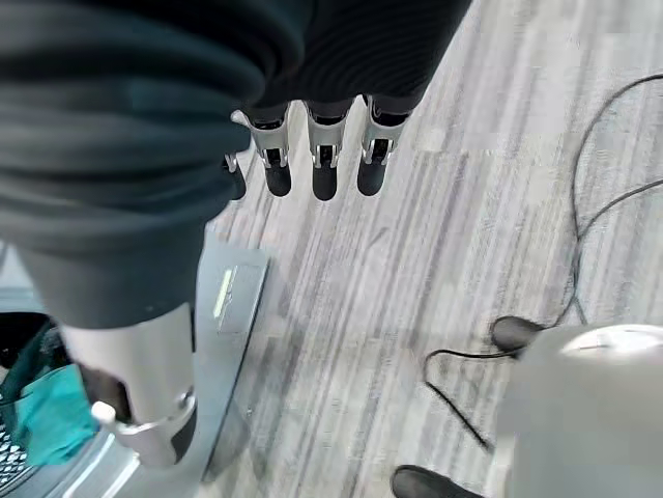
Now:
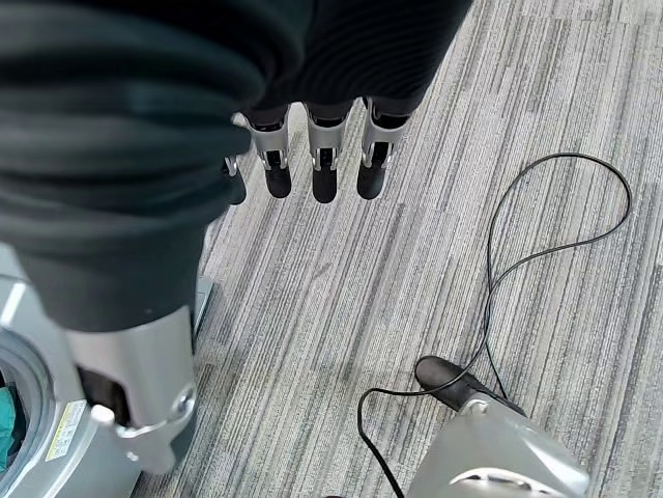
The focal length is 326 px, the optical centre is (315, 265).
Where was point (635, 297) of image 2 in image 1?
out of view
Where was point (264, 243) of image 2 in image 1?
[317, 211]
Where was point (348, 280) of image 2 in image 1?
[409, 243]
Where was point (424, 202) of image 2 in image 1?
[491, 150]
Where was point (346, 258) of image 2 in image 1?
[405, 220]
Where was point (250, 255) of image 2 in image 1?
[303, 225]
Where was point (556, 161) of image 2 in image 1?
[648, 85]
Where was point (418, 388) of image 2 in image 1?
[495, 351]
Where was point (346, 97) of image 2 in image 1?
on the gripper
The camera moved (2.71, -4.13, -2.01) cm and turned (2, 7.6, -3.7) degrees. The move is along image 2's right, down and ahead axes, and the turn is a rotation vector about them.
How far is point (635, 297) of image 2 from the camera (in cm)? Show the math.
Same point in image 1: out of view, so can't triangulate
Depth ≈ 51.9 cm
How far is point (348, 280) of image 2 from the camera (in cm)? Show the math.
Same point in image 1: (409, 243)
Lens distortion: small
Without the rotation = (409, 243) rotated by (-2, -7.6, 3.7) degrees = (364, 259)
Disparity in y = 259 - 280 = -21 px
Pixels from centre = 259 - 265 = -6 px
Depth = (focal length * move down - pixels from centre * move ahead) / disparity = (326 * (-4.13) - (-6) * (-2.01)) / (-21) = (-1346.38 - 12.06) / (-21) = -1358.44 / (-21) = 64.7 cm
